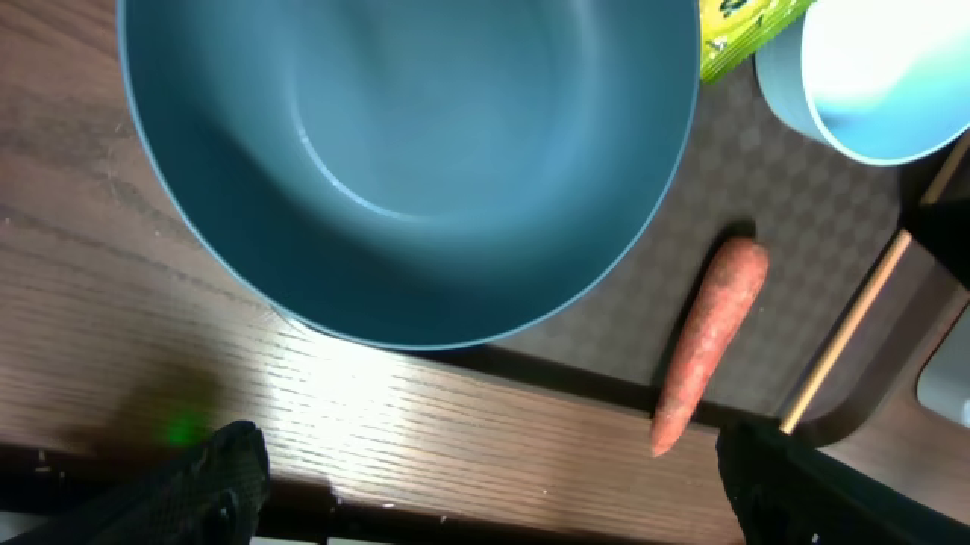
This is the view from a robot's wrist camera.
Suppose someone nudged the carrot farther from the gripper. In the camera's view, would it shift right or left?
right

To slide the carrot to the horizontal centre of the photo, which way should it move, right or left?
left

